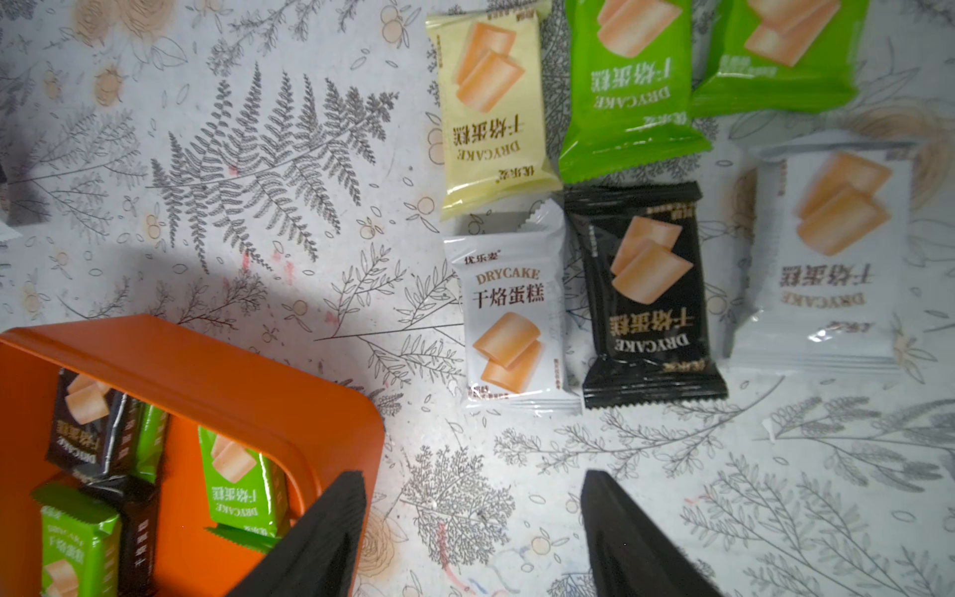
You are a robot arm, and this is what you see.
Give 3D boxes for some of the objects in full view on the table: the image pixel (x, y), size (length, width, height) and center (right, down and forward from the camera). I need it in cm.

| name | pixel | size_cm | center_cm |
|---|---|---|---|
| white snack packet | [513, 289] | [8.3, 5.0, 1.8] | [1.6, 0.7, 15.3] |

